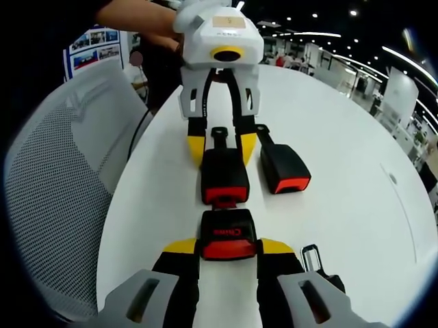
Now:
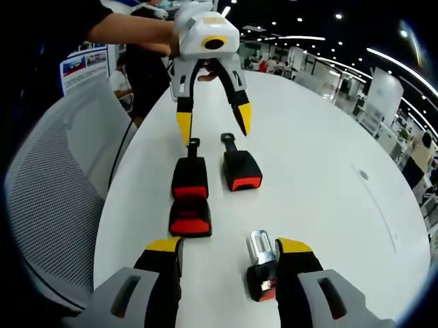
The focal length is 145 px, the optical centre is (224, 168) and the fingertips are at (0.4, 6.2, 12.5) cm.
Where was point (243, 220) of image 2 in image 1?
[290, 229]
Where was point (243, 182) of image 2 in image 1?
[289, 184]
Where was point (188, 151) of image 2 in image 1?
[214, 142]
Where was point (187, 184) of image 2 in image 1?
[222, 183]
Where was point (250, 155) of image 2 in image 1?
[292, 150]
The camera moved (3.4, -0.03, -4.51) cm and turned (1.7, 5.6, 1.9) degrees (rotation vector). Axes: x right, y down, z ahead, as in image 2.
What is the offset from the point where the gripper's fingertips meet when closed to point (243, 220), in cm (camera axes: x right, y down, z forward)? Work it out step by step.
Match in image 1: (290, 229)
Lens distortion: too large to triangulate
Depth ~ 19.2 cm
Right of the camera ~ 2.8 cm
Down from the camera ~ 7.2 cm
From the fingertips = (right, down, depth) - fingertips = (2.8, 7.2, 19.2) - (0.4, 6.2, 12.5) = (2.4, 1.0, 6.7) cm
Is that point where the fingertips would close? no
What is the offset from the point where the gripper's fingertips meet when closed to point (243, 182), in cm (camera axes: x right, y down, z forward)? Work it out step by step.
Match in image 1: (289, 184)
Lens distortion: too large to triangulate
Depth ~ 21.2 cm
Right of the camera = (x - centre x) * depth / focal length = (243 - 224) * 21.2 / 145 = 2.8 cm
Down from the camera = (y - centre y) * depth / focal length = (182 - 168) * 21.2 / 145 = 2.0 cm
From the fingertips = (right, down, depth) - fingertips = (2.8, 2.0, 21.2) - (0.4, 6.2, 12.5) = (2.4, -4.2, 8.7) cm
Is that point where the fingertips would close? no
